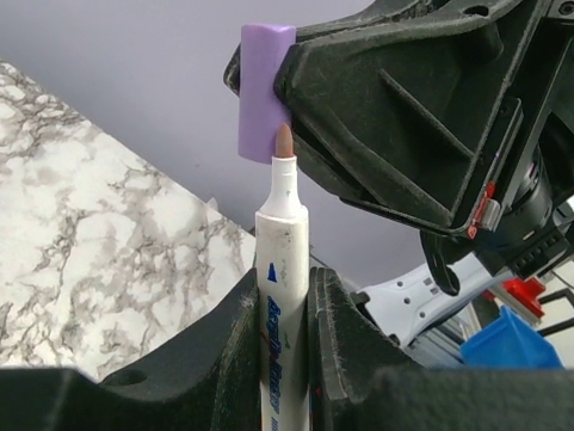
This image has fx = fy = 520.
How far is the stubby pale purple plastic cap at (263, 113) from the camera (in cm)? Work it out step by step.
Physical size ≈ 3.0 cm
Endpoints: (261, 162), (269, 25)
Size in the image = √((269 − 261)² + (162 − 25)²) = 137 px
Distance from the camera = focal length × physical size / size in the image = 520 × 3.0 / 137 = 11.4 cm
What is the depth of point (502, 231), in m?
0.25
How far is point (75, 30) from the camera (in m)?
0.62
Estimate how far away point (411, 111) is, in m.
0.15
